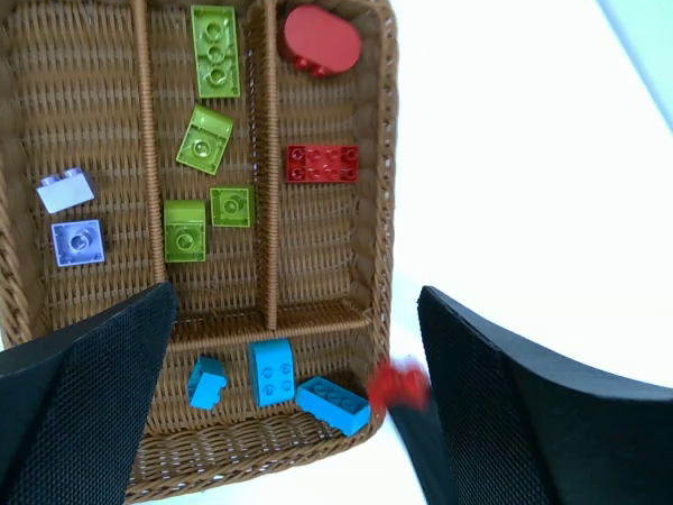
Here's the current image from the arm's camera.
Should the TCP slide left or right to align with the wicker tray at (75, 58)?
Options: right | left
Answer:
left
Where's the lime-green brick at (185, 218) relative to the claw, left or right?
Options: left | right
Answer:
left
How far should you strafe to line up with the purple lego at (79, 240)?
Options: 0.17 m to the left | 0.17 m to the right
Answer:
0.17 m to the left
